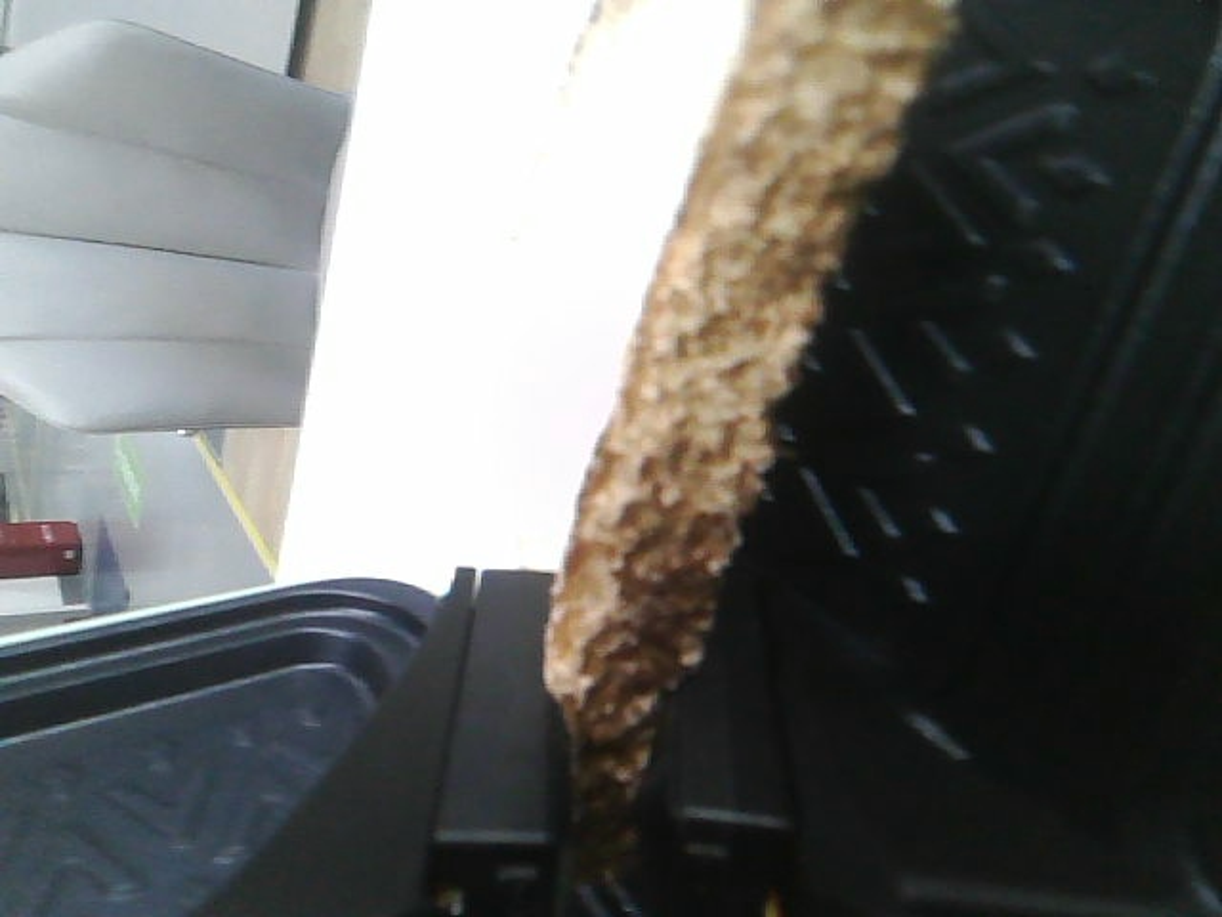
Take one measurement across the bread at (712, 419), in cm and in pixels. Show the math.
Real size: about 1.4 cm
Endpoints: (623, 384), (774, 443)
Size in the image = sqrt((774 - 623)^2 + (443 - 384)^2) = 162 px
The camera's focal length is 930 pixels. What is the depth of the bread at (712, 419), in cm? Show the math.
Depth = focal length * real size / size in the image = 930 * 1.4 / 162 = 8.0 cm
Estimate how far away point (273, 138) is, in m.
1.211
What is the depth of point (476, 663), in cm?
9.1
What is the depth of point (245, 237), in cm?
126.3
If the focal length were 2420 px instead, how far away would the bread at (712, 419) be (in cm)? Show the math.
Depth = focal length * real size / size in the image = 2420 * 1.4 / 162 = 20.9 cm
